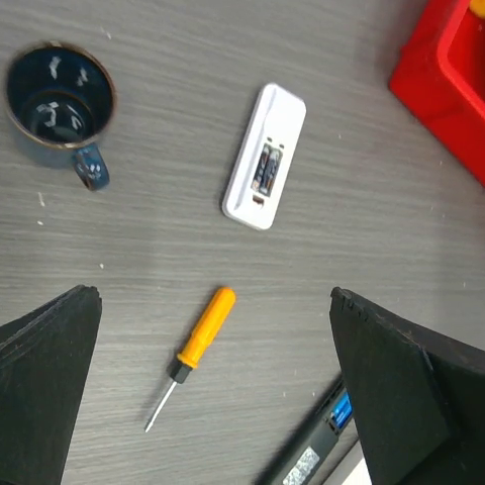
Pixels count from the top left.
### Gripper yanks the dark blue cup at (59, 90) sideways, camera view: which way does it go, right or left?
right

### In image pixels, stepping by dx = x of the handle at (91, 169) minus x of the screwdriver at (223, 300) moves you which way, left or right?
left

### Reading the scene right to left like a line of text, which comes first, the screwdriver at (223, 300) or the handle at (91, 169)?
the screwdriver

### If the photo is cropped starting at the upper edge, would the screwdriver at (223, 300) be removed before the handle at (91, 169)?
no

